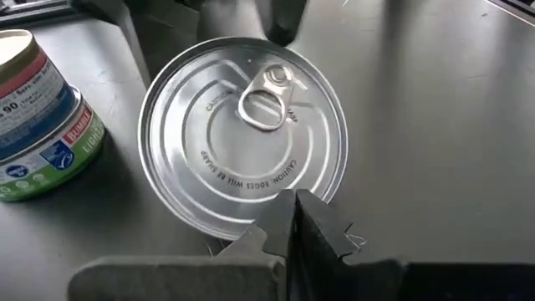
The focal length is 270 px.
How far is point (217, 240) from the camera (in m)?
0.135
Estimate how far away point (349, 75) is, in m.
0.212
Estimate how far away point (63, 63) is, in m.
0.313
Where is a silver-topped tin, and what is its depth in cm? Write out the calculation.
Position in the image: (221, 162)
Opposite edges: (145, 169), (334, 94)
Size in the image = sqrt((334 - 145)^2 + (169 - 94)^2) = 203 px
True size: about 8.6 cm
Distance = focal length * true size / size in the image = 270 * 8.6 / 203 = 11.4 cm
